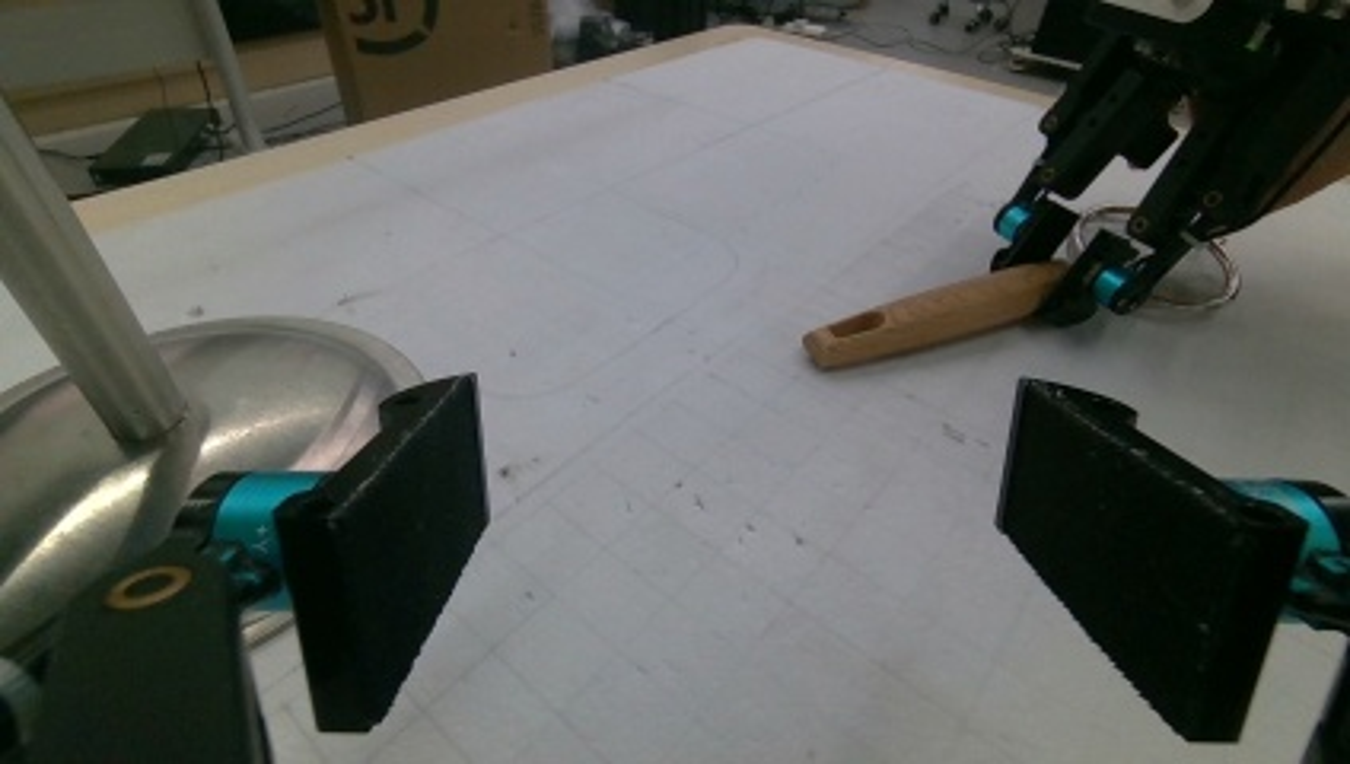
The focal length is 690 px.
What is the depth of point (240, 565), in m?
0.071
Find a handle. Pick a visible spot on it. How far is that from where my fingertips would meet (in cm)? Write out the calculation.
Where the fingertips would meet: at (734, 427), depth ≈ 11.4 cm
Handle: at (963, 310), depth ≈ 26.6 cm
Forward = object depth − fingertip depth = 26.6 − 11.4 = 15.2 cm
Right of the fingertips ≈ 10.1 cm
Down from the fingertips ≈ -3.5 cm
Distance = √(forward² + right² + down²) = √(15.2² + 10.1² + (-3.5)²) = 18.6 cm
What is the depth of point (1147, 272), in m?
0.253
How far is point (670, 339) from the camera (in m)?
0.268
